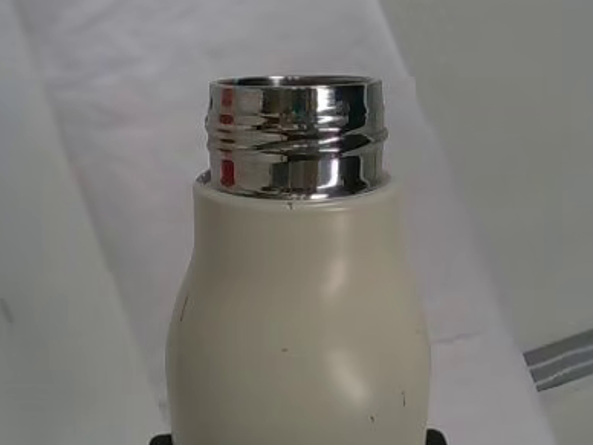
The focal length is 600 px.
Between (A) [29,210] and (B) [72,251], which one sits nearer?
(A) [29,210]

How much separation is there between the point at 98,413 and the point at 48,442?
6.8 cm

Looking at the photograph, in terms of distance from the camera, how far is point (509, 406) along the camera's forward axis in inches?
20.71

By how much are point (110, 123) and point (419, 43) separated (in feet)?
1.428

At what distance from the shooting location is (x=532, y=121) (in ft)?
2.574

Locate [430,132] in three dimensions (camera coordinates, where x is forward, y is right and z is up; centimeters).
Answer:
(55.8, 12.1, 8.1)

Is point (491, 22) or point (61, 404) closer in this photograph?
point (61, 404)

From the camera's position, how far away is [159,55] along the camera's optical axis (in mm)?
577

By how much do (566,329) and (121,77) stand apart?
598mm

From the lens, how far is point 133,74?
1.896 ft

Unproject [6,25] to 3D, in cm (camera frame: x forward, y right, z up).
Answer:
(49.6, -24.0, 16.3)

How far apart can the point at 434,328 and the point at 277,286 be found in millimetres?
434

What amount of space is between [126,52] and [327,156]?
19.92 inches

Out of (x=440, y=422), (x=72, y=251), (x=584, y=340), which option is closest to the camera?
(x=72, y=251)

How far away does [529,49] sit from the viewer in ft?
2.595

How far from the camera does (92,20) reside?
585 millimetres

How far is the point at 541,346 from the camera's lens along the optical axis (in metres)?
0.750

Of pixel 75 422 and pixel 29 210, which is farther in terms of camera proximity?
pixel 29 210

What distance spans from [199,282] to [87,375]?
303 millimetres

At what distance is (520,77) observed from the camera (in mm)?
791

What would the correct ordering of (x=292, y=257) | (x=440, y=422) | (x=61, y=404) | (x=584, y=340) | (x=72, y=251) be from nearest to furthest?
(x=292, y=257) < (x=61, y=404) < (x=72, y=251) < (x=440, y=422) < (x=584, y=340)

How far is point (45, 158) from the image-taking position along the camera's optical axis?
46.7 cm

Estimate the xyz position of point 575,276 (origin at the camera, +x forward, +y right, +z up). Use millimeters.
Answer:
(758, 348, -67)
